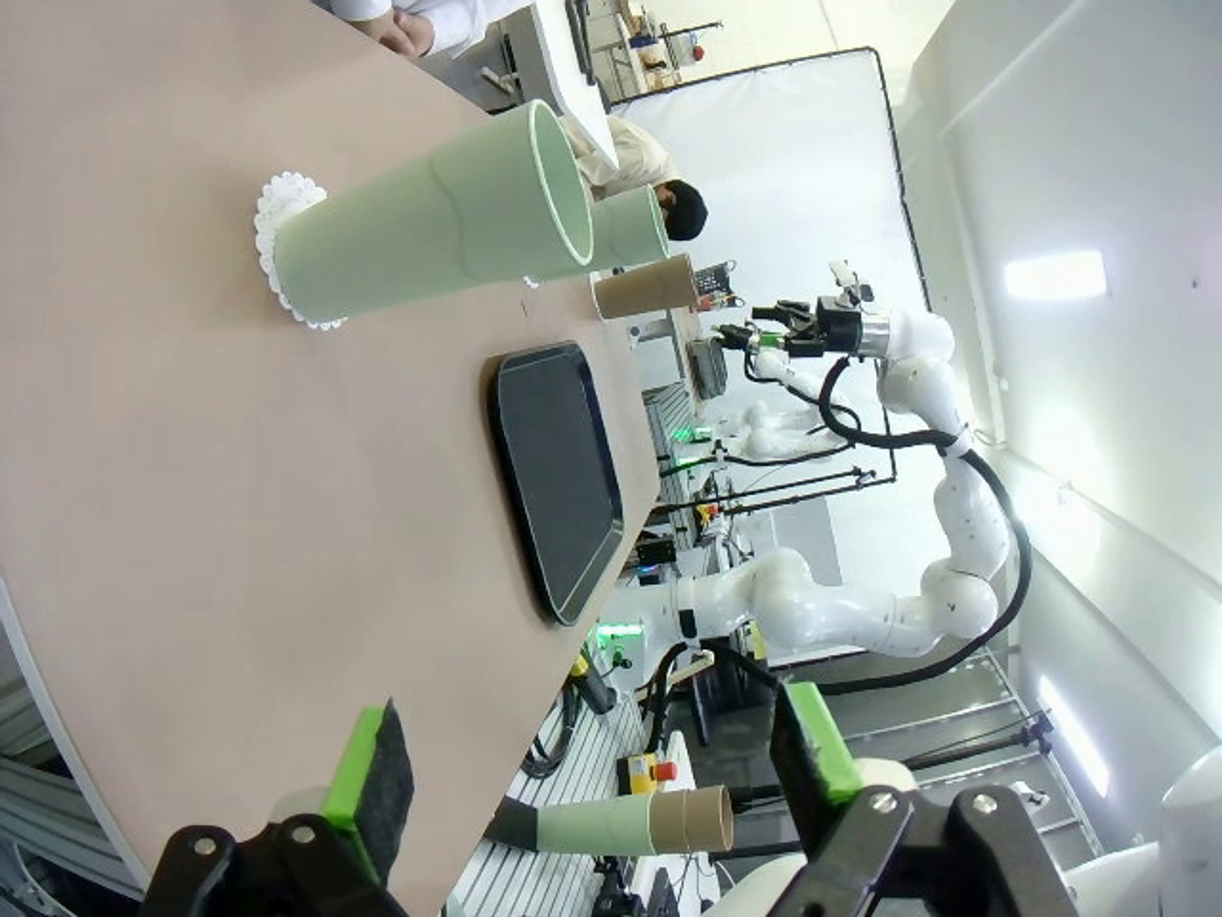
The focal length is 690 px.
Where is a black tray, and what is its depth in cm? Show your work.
Location: (545, 415)
Edge pixels: (528, 351), (589, 594)
Apparent size = sqrt((589 - 528)^2 + (594 - 351)^2) = 251 px
True size ≈ 27.7 cm
Distance from the camera = focal length * true size / apparent size = 690 * 27.7 / 251 = 76.1 cm
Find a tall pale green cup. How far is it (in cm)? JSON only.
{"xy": [489, 209], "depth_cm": 28.8}
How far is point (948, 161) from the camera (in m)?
3.592
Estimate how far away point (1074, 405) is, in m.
2.951
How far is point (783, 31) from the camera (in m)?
3.776
